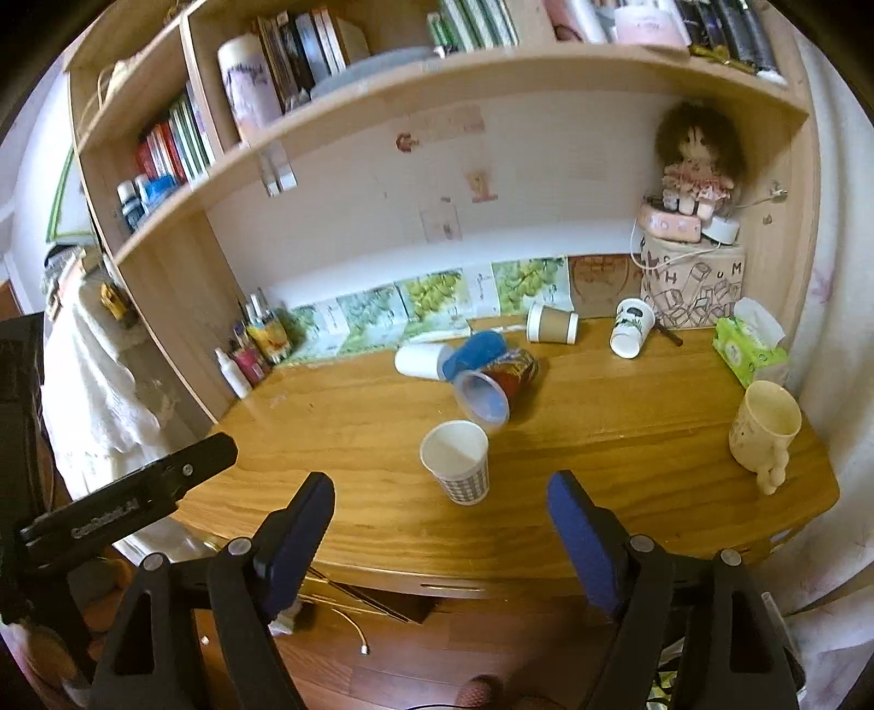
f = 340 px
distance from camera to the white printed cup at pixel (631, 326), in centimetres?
46.2

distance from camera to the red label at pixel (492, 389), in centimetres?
43.1

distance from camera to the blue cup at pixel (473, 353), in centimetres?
50.5

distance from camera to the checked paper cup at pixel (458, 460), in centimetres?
35.3

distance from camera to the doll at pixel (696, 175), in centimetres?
34.9

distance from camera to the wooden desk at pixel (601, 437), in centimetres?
39.8

